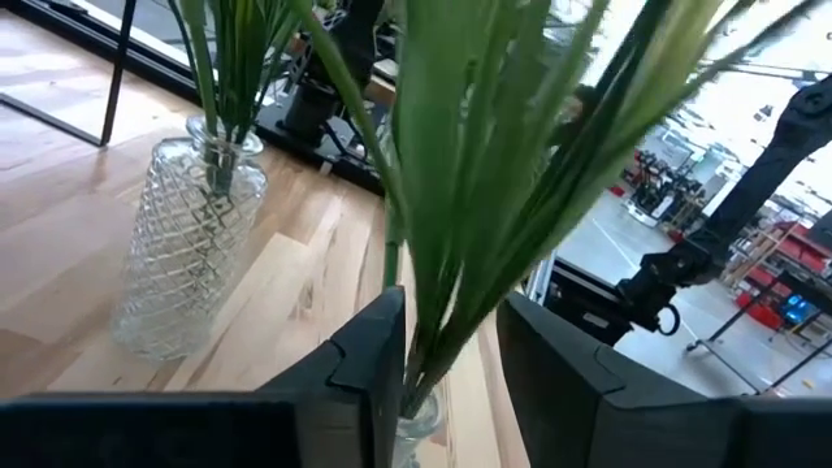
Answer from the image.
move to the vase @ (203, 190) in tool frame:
0.113 m to the left / 0.008 m up / 0.099 m forward
